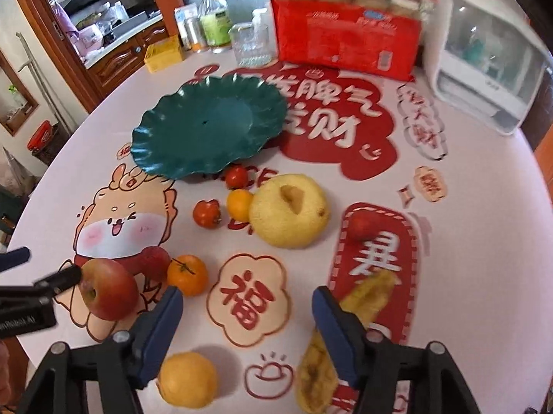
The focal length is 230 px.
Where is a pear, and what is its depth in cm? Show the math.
Location: (288, 209)
Opposite edges: (248, 211), (330, 211)
Span in the image = 330 - 248 = 82 px
Actual span ≈ 6.9 cm
Depth = focal length × actual span / span in the image = 230 × 6.9 / 82 = 19.4 cm
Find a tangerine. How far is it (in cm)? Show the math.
Location: (187, 275)
Opposite edges: (170, 262), (206, 287)
Span in the image = √((206 - 170)² + (287 - 262)²) = 44 px
Actual span ≈ 4.0 cm
Depth = focal length × actual span / span in the image = 230 × 4.0 / 44 = 20.9 cm
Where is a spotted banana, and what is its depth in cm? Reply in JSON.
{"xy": [361, 297], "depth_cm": 16.7}
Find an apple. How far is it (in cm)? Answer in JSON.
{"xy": [108, 290], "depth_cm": 18.7}
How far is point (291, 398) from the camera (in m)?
0.167
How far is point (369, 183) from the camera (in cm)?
24.6
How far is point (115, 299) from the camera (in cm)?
19.1
